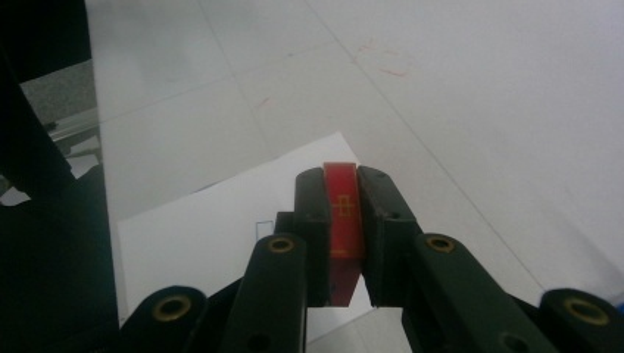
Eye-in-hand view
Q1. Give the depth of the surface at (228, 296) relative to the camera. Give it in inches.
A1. 2.7 inches

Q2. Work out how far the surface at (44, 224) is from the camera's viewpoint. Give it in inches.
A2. 8.4 inches

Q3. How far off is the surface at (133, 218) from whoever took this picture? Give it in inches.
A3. 7.5 inches

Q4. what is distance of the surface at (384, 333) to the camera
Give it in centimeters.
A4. 15.1 centimeters

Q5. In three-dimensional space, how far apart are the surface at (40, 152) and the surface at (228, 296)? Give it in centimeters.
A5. 37.0 centimeters

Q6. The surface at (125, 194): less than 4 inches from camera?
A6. No

